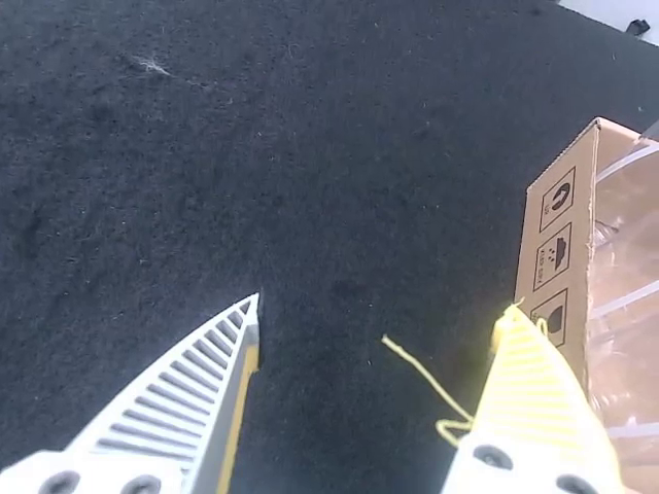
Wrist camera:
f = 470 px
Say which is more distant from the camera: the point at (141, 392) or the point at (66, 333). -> point at (66, 333)
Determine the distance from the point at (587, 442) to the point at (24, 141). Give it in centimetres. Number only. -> 24
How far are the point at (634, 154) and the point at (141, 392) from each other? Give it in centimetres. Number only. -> 21
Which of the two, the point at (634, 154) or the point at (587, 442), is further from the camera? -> point at (634, 154)
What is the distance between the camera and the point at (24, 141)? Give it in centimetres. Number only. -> 21
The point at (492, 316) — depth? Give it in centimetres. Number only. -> 21
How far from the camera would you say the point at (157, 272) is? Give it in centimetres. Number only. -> 19
